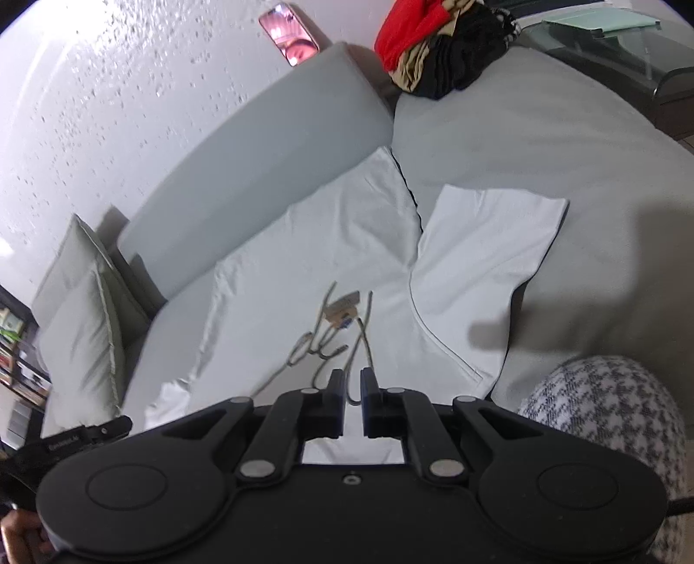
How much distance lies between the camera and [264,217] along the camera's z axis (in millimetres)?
689

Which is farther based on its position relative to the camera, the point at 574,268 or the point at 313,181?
the point at 313,181

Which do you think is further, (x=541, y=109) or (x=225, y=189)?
(x=225, y=189)

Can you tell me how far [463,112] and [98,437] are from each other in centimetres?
56.1

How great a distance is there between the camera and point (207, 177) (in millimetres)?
662

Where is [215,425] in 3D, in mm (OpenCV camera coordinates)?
(-35, 31, 71)

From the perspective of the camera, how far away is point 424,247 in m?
0.346

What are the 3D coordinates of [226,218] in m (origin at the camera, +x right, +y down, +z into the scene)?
(-0.302, -0.190, 0.705)

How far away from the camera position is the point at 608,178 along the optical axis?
188 millimetres

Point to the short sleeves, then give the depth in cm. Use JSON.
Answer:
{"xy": [486, 243], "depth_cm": 26.8}

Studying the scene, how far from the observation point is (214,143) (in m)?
0.622

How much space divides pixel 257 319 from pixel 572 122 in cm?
49.0

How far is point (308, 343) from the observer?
0.372m

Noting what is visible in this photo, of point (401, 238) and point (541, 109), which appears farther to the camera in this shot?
point (401, 238)

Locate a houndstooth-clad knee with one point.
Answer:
(607, 417)

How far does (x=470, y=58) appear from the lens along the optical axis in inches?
13.86

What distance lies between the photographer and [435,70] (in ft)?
1.307

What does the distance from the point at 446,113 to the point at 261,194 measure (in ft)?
1.406

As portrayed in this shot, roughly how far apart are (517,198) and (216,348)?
48.4cm

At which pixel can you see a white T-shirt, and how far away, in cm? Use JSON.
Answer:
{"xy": [347, 226], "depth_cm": 48.8}
